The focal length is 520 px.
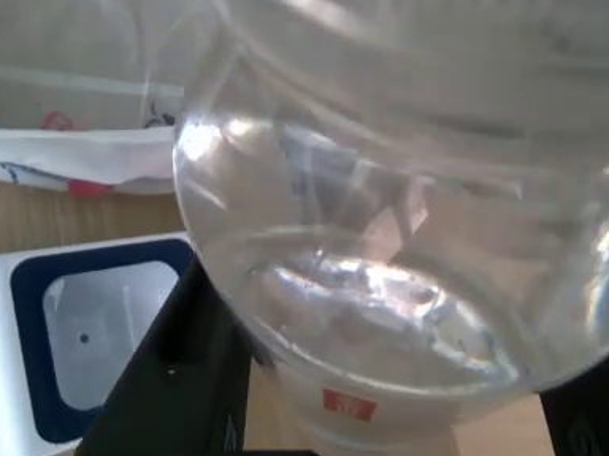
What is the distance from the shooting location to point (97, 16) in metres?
0.333

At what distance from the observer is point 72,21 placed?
1.058ft

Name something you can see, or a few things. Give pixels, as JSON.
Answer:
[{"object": "scanner", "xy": [59, 341]}]

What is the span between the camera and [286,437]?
36.4 centimetres

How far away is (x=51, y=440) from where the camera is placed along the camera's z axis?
25.7cm

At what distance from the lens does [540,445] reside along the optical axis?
378 mm

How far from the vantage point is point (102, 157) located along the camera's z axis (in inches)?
11.86
